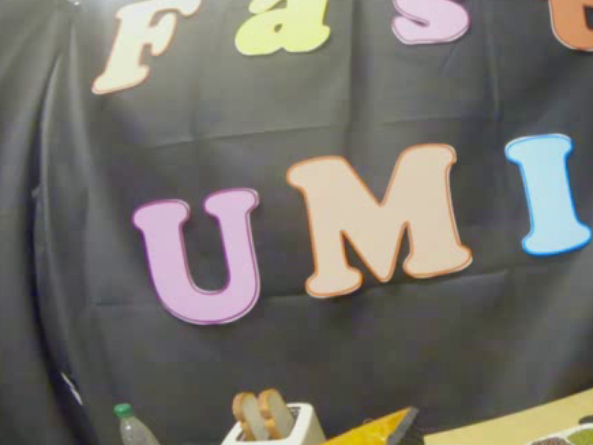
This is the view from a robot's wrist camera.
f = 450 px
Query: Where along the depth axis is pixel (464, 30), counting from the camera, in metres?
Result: about 0.949 metres
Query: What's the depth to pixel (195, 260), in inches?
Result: about 39.0 inches
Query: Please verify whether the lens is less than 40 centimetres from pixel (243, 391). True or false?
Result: false
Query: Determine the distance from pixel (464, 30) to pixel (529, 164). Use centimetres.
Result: about 42.1 centimetres
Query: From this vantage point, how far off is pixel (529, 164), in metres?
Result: about 0.883 metres
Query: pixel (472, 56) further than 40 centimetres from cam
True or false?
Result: true
